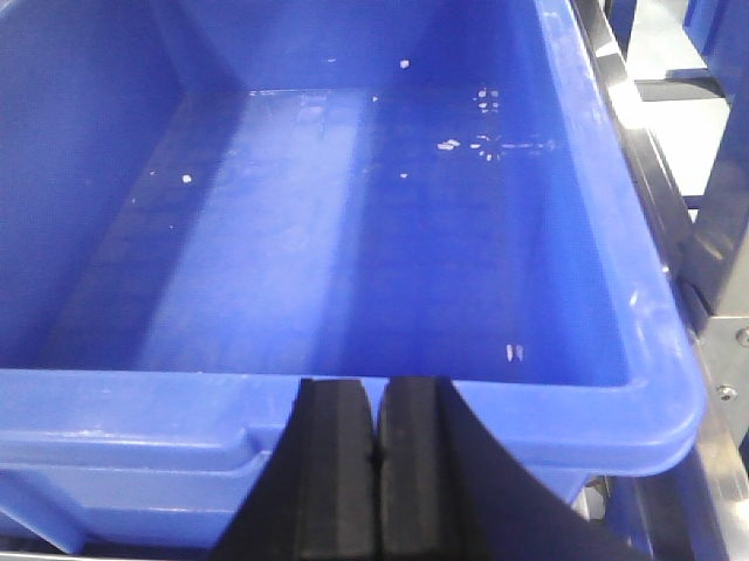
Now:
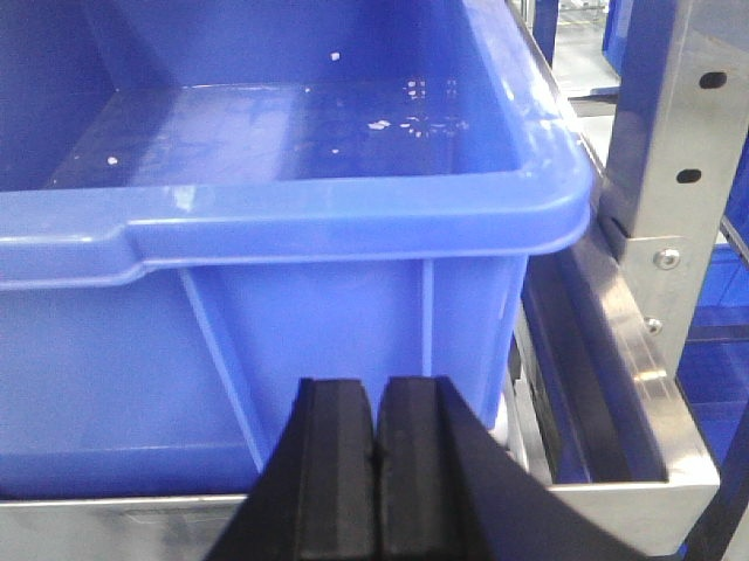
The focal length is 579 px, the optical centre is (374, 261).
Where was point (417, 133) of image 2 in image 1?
[487, 156]
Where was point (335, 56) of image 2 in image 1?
[404, 64]
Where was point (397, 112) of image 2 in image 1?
[467, 129]
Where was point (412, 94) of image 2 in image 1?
[483, 106]
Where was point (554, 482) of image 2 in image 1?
hidden
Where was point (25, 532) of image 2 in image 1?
out of view
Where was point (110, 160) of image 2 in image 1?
[184, 178]
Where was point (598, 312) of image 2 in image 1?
hidden
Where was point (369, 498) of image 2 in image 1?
on the gripper
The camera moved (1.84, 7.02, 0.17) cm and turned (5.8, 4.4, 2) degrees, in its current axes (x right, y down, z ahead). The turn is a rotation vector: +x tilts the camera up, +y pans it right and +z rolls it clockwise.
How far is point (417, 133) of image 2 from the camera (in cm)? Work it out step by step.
Match in image 1: (487, 156)
Lens distortion: small
With the camera's turn undone = (487, 156) rotated by (-5.8, -4.4, -2) degrees = (438, 214)
Disparity in y = 214 - 133 = 81 px
Pixels from centre = 214 - 261 = -47 px
Depth = (focal length × move down - pixels from centre × move ahead) / disparity = (579 × 7.02 - (-47) × 0.17) / 81 = (4064.58 - (-7.99)) / 81 = 4072.57 / 81 = 50.3 cm
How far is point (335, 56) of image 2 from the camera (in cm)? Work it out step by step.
Match in image 1: (404, 64)
Lens distortion: small
With the camera's turn undone = (404, 64) rotated by (-5.8, -4.4, -2) degrees = (354, 127)
Disparity in y = 127 - 56 = 71 px
Pixels from centre = 127 - 261 = -134 px
Depth = (focal length × move down - pixels from centre × move ahead) / disparity = (579 × 7.02 - (-134) × 0.17) / 71 = (4064.58 - (-22.78)) / 71 = 4087.36 / 71 = 57.6 cm
